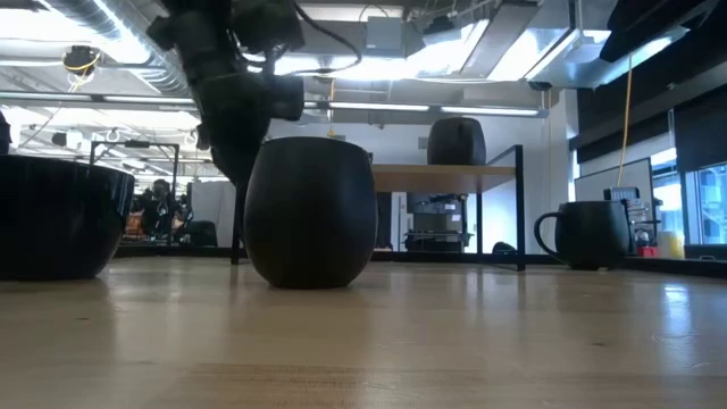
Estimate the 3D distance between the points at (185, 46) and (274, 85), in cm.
9.3
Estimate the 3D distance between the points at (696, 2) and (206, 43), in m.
0.400
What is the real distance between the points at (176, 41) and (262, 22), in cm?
9.0
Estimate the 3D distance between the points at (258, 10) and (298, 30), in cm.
4.3
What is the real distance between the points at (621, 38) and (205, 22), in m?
0.366
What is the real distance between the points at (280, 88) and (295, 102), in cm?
2.2
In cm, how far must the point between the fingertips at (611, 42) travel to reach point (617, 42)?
1.9
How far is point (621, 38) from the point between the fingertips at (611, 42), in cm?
2.1
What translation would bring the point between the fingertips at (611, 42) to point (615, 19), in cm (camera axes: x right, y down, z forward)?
-1.0, -0.6, -1.9
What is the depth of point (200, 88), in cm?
29.3
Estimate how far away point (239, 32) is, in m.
0.385
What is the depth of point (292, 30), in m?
0.390
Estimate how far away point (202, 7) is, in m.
0.405
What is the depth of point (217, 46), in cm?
37.3
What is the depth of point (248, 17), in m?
0.373
